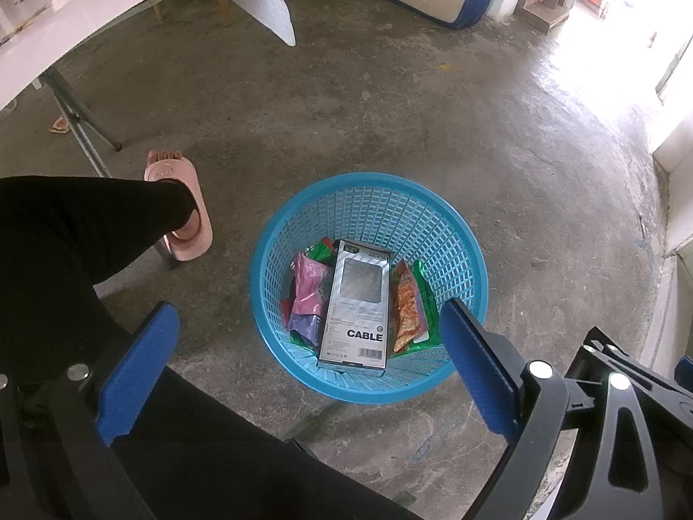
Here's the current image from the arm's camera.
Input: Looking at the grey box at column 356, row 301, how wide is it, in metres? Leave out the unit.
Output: 0.077
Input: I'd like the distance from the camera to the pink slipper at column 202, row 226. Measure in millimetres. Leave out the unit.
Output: 559
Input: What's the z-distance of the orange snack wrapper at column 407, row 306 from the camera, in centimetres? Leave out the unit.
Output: 38.3
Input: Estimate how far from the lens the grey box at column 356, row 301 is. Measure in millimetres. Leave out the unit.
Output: 400
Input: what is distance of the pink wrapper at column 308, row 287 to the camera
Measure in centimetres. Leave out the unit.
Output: 40.4
